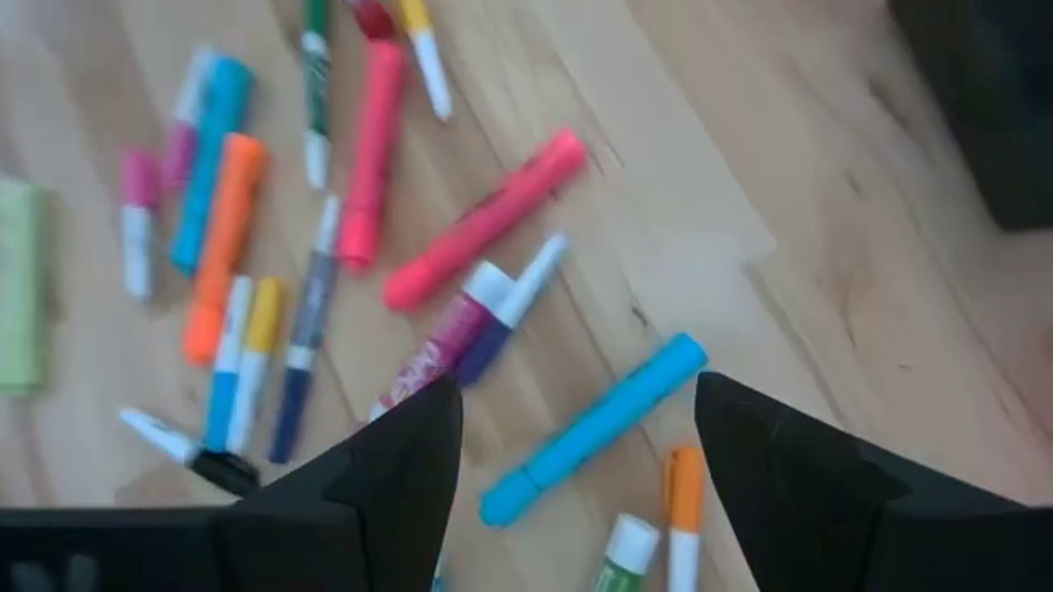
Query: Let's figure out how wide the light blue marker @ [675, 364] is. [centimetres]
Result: 1.7 cm
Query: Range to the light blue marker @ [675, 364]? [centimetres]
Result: 23.0 cm
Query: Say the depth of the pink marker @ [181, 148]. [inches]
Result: 11.5 in
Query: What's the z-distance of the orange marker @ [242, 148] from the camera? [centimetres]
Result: 28.0 cm
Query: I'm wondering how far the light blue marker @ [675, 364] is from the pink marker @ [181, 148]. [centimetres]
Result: 28.5 cm
